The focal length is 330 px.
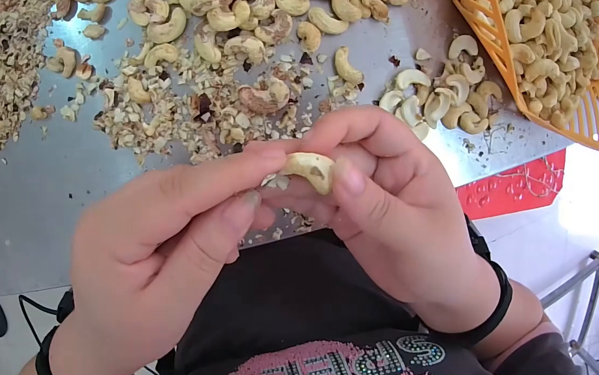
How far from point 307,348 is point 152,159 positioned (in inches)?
6.88

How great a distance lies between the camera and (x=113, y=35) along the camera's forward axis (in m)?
0.186

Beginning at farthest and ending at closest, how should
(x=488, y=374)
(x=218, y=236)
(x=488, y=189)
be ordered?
1. (x=488, y=189)
2. (x=488, y=374)
3. (x=218, y=236)

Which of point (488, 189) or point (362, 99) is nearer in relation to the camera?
point (362, 99)

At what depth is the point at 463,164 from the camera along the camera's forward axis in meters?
0.234

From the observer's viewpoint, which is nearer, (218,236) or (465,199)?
(218,236)

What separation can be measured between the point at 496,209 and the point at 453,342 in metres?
0.376

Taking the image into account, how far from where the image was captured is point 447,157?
0.230 metres

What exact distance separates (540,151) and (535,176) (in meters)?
0.324

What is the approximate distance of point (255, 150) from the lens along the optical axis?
122mm

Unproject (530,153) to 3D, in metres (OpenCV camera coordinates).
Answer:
(0.203, -0.028, 0.239)

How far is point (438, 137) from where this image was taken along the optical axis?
226 mm

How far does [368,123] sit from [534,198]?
552mm

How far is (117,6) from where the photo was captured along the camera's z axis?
0.592ft

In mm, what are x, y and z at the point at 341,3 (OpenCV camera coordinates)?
(28, -115, 186)

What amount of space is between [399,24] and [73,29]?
0.767 feet

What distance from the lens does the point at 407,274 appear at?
5.65 inches

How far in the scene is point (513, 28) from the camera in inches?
6.88

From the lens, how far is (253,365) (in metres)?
0.212

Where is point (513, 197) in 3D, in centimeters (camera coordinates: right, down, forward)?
(37.6, 2.0, 49.5)

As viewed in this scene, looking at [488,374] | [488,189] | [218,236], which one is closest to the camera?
[218,236]

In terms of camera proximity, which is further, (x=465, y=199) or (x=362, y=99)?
(x=465, y=199)

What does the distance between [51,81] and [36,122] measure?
0.035m
